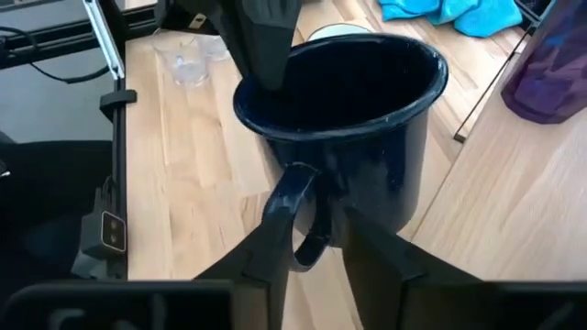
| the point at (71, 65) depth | 616 millimeters |
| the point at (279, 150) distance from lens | 126 millimeters |
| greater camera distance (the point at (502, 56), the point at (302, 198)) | the point at (502, 56) |
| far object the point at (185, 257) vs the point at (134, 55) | the point at (134, 55) |
